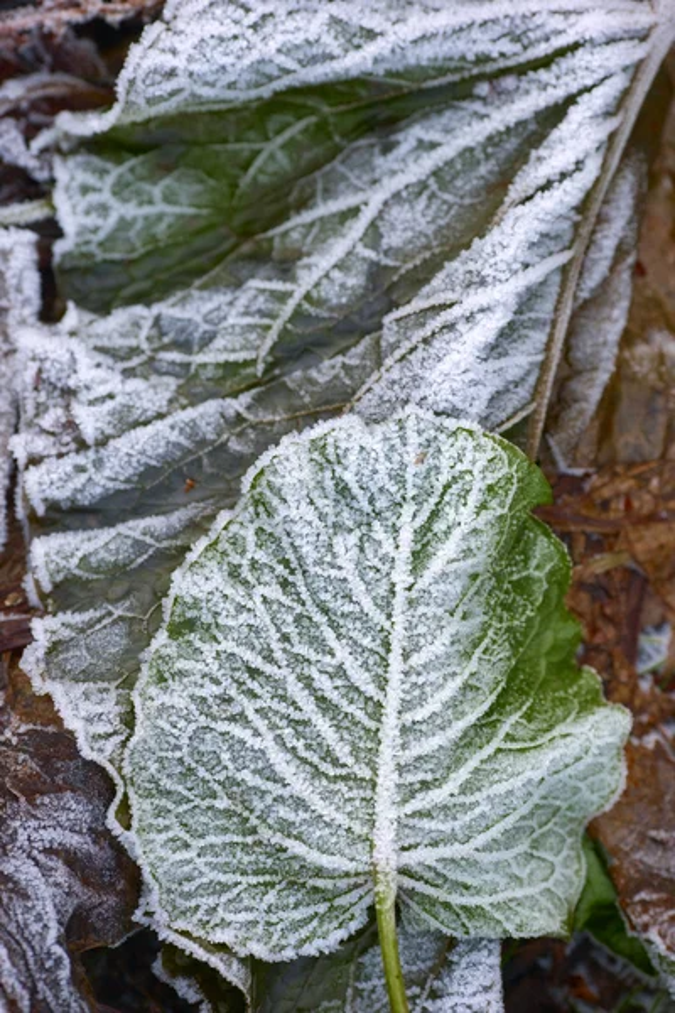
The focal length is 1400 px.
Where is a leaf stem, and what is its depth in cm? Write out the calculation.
Pixel: (390, 944)
Edges: (380, 877), (399, 1012)
Apparent span = sqrt((399 - 380)^2 + (1012 - 877)^2) = 136 px
Actual span ≈ 3.1 cm
Distance = focal length * actual span / apparent span = 1400 * 3.1 / 136 = 31.9 cm
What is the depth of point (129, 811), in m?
0.339
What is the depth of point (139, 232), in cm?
39.0
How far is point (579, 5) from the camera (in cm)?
35.8
